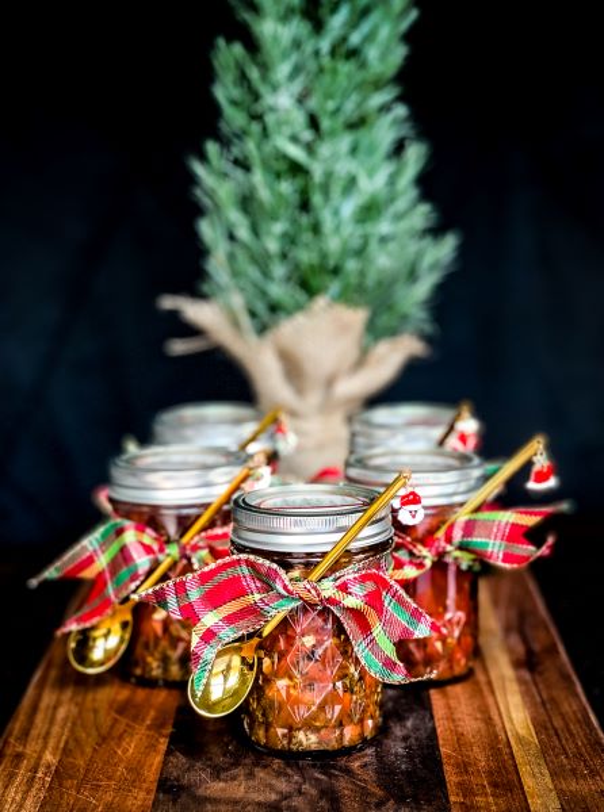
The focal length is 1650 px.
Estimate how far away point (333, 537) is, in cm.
68.6
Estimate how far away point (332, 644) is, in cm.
69.8
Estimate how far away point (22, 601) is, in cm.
101.6
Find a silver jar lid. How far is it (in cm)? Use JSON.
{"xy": [306, 517], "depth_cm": 68.3}
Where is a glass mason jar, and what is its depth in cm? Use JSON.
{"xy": [310, 636], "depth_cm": 69.6}
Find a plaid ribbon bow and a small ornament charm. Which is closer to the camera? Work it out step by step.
Plaid ribbon bow: pixel (272, 593), depth ~ 68.5 cm
Small ornament charm: pixel (465, 432), depth ~ 84.7 cm
Compare the depths: 68.5 < 84.7
Closer to the camera: plaid ribbon bow
